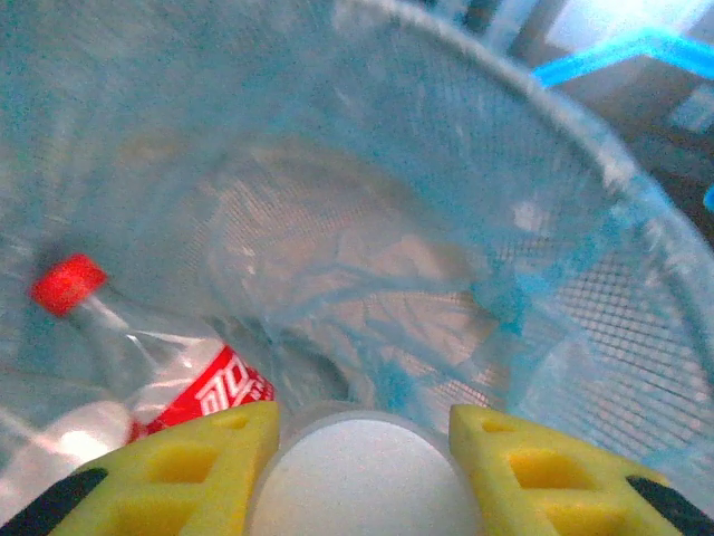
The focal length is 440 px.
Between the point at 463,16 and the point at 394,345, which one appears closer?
the point at 394,345

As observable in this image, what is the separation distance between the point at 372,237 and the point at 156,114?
0.113 m

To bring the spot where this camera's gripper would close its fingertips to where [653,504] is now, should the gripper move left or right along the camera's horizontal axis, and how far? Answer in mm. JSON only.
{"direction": "right", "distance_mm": 37}

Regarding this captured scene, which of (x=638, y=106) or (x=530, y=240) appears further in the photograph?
(x=638, y=106)

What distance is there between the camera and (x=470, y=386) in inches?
8.15

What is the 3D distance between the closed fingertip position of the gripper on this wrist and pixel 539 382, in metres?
0.102

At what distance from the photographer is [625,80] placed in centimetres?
33.9

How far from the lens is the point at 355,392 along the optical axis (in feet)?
0.986

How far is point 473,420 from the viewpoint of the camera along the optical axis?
7.9 centimetres

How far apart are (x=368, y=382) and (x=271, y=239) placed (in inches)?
4.37

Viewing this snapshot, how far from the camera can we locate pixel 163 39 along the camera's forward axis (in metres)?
0.154

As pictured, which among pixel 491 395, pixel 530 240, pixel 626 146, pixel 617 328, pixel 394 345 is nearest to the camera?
pixel 617 328

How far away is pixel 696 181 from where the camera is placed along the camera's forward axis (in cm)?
39.9

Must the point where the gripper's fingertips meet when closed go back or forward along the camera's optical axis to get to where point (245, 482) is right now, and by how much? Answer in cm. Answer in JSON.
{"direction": "back", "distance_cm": 3.0}

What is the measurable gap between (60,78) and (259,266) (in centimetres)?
14.9

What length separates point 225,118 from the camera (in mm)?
185

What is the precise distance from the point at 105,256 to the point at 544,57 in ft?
1.105

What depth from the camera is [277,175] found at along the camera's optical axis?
8.62 inches

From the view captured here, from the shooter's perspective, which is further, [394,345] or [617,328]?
[394,345]

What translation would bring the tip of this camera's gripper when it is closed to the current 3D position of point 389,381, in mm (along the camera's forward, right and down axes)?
(169, 19, 35)

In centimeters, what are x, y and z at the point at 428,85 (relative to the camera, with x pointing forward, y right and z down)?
(16.7, 2.8, -7.0)

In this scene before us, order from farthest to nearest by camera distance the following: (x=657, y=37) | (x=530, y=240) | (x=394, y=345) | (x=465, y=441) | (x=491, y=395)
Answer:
(x=657, y=37)
(x=394, y=345)
(x=491, y=395)
(x=530, y=240)
(x=465, y=441)

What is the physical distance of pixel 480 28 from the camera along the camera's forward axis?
0.326 meters

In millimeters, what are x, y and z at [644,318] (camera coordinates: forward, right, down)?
(134, 89, 16)

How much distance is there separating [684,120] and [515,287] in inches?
11.79

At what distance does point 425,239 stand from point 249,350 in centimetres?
17.2

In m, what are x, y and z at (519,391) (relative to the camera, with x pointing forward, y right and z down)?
(0.177, 0.066, 0.051)
